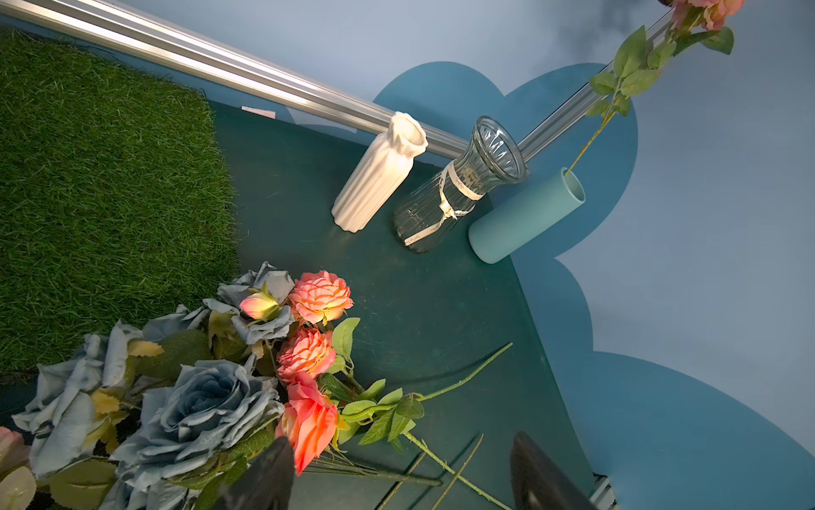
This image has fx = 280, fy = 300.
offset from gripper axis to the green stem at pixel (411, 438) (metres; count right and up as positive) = 0.014, -0.260
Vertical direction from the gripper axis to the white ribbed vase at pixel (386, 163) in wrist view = up
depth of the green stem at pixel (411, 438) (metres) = 0.379
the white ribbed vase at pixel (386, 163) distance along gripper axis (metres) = 0.296
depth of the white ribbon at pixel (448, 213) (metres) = 0.419
